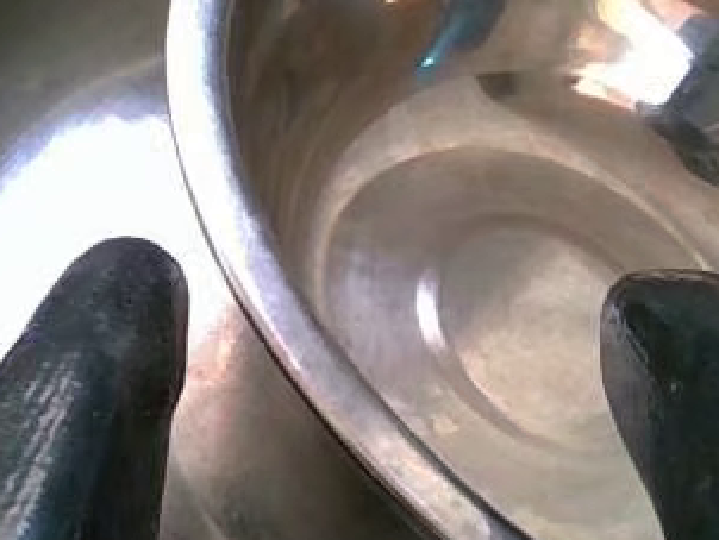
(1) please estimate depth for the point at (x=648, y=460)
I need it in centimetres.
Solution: about 9.4 cm
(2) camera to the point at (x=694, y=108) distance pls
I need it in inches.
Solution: about 6.9 in
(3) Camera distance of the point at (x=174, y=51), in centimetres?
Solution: about 10.2 cm
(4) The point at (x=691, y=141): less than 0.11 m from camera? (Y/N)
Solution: N
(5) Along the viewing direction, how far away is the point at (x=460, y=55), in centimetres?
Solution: about 16.6 cm
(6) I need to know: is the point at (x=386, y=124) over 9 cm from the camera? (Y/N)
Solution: Y
